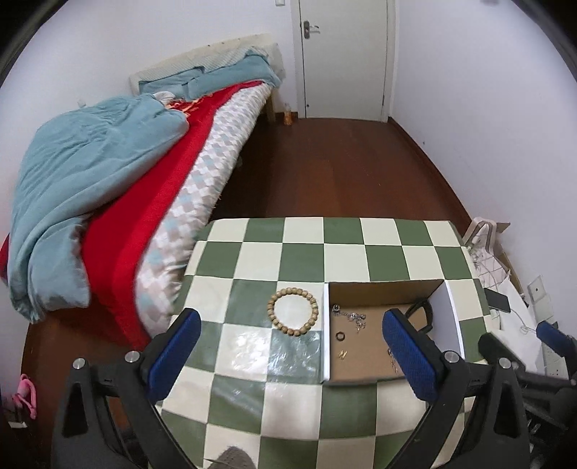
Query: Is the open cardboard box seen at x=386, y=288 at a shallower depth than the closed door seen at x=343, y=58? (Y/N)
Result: Y
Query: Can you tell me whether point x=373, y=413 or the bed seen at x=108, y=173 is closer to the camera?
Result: Point x=373, y=413
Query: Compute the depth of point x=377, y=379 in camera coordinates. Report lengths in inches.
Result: ~8.6 inches
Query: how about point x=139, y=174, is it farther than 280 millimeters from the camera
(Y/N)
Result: Y
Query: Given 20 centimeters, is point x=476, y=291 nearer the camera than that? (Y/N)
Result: N
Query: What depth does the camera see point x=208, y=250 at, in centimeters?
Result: ~40.2 centimeters
